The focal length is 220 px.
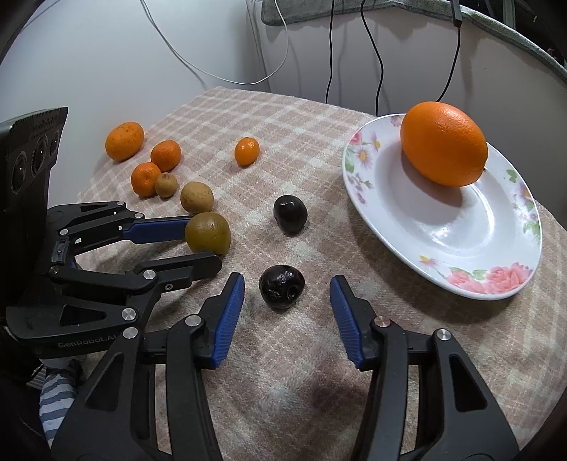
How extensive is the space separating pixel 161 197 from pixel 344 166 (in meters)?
0.180

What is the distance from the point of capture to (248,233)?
157mm

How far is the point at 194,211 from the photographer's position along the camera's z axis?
167mm

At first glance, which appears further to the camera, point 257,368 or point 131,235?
point 131,235

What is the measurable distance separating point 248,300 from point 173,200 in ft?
0.426

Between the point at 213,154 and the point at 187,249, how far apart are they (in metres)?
0.121

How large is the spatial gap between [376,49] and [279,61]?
27.0cm

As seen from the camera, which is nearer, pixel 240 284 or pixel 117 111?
pixel 240 284

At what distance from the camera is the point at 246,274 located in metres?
0.138

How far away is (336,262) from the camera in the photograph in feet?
0.435

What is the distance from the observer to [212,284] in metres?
0.135

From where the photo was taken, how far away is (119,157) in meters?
0.266

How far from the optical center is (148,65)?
268 mm

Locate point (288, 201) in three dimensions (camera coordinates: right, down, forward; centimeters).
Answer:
(0.2, -1.4, 14.1)

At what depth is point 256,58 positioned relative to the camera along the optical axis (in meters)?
0.445

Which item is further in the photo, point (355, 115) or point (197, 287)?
point (355, 115)

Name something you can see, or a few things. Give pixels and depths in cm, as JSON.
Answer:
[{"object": "olive fruit", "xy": [208, 233], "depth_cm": 13.2}, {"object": "dark wrinkled fruit", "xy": [281, 288], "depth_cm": 11.0}, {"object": "white flowered plate", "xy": [460, 248], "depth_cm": 11.3}, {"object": "large orange", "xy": [444, 142], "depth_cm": 11.2}, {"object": "bigger orange", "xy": [125, 140], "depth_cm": 25.5}]

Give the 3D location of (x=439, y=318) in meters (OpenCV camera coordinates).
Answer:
(0.093, 0.057, 0.097)
